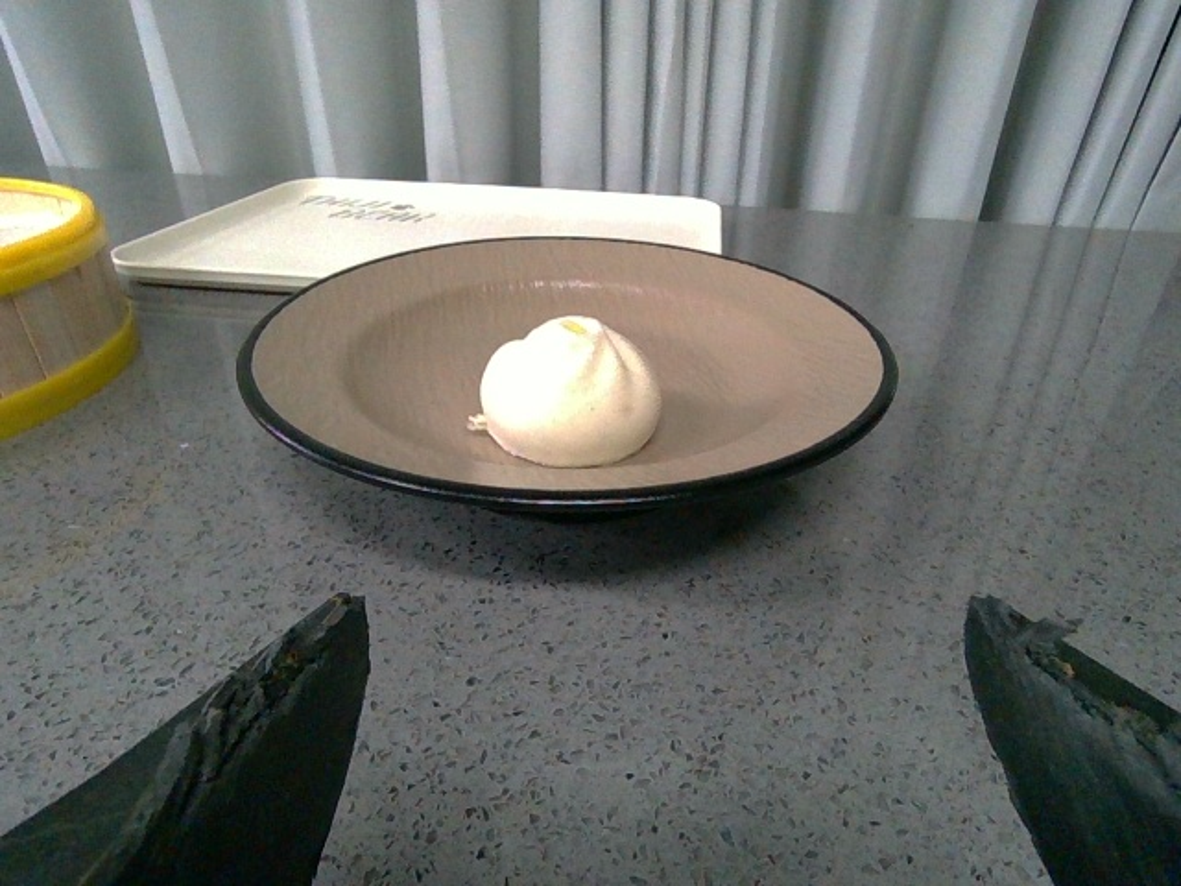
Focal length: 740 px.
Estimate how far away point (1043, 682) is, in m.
0.083
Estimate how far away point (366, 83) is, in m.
0.685
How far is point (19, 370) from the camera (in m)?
0.281
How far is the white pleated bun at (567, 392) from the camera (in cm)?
23.2
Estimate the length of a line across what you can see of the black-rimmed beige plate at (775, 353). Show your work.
Actual size ≈ 20.2 cm
Edge pixels: (238, 377), (895, 377)
Size in pixels = 895 − 238 = 657 px
